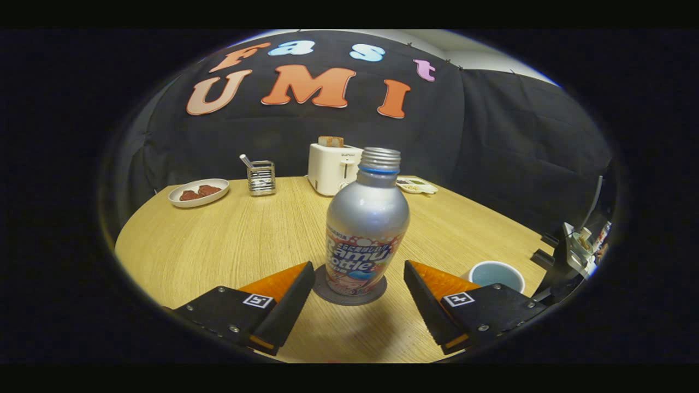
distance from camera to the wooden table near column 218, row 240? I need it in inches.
9.0
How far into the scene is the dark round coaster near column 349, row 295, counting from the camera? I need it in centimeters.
16.9
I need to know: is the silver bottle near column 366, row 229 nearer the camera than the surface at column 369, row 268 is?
Yes
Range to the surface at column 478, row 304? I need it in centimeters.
6.2
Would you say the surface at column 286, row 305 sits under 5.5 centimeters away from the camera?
No
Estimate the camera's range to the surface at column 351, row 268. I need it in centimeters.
13.8
